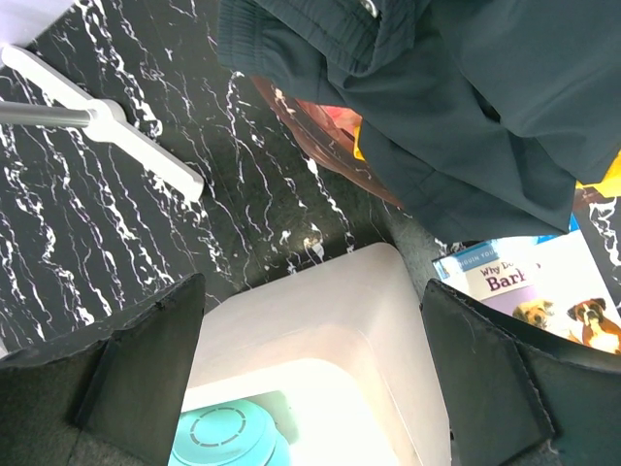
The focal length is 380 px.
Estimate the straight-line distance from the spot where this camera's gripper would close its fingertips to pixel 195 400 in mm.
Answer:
143

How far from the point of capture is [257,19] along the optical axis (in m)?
0.295

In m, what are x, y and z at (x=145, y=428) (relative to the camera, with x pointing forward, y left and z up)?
(0.099, 0.045, -0.050)

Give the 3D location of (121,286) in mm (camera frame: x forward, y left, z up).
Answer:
(611, 312, -80)

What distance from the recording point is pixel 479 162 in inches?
11.55

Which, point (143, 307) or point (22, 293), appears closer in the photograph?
point (143, 307)

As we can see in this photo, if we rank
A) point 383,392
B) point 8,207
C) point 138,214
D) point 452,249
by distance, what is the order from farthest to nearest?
point 8,207 → point 138,214 → point 452,249 → point 383,392

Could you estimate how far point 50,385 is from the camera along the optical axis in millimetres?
64

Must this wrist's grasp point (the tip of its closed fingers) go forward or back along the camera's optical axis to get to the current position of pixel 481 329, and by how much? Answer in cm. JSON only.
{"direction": "back", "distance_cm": 5.4}

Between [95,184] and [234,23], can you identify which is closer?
[234,23]

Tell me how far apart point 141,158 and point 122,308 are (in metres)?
0.256

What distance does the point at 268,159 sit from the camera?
491 millimetres

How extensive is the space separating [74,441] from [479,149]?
29.7 centimetres

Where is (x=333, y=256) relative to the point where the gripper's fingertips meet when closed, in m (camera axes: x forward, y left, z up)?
(0.342, -0.026, -0.006)

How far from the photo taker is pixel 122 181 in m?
0.567

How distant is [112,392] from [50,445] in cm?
1.7

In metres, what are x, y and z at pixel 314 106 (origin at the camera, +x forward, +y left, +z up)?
(0.362, 0.000, 0.125)

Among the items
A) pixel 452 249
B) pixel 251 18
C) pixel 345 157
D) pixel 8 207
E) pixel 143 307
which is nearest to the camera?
pixel 143 307

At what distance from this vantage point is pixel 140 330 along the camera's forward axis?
0.315ft

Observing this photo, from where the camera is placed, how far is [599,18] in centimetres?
22.2

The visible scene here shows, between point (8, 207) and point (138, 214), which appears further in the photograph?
point (8, 207)

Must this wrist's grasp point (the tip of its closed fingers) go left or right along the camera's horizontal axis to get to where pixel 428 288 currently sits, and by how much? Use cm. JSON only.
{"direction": "right", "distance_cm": 4.5}

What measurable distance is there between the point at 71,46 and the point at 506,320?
672mm

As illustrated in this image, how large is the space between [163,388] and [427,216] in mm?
252

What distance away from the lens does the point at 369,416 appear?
0.679 ft

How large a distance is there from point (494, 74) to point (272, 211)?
32.0 cm

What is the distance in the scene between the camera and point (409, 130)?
29.2cm
